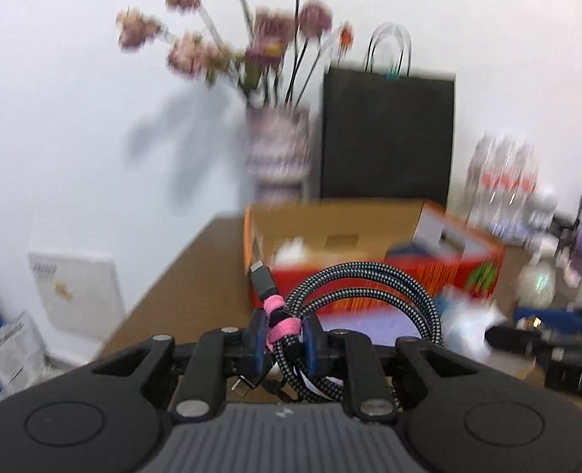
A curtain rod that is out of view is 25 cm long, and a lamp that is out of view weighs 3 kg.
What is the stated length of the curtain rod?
25 cm

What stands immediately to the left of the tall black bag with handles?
A vase holding flowers stands immediately to the left of the bag.

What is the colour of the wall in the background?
White

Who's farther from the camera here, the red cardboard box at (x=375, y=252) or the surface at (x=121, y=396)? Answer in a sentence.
The red cardboard box at (x=375, y=252) sits farther back.

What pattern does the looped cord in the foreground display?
Light and dark stripes

